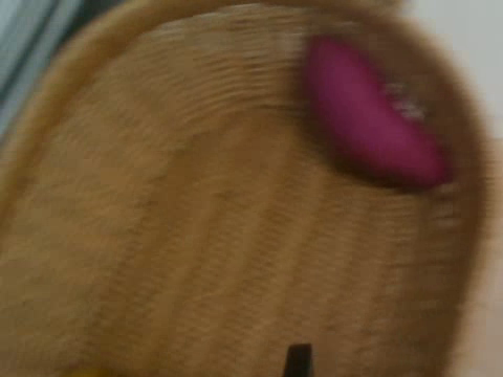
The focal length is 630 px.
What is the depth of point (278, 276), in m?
0.37
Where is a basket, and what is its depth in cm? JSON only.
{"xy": [187, 233], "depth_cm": 38.6}
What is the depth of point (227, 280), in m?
0.38
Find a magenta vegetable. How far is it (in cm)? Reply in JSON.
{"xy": [390, 143], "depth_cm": 36.0}
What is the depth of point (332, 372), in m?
0.35
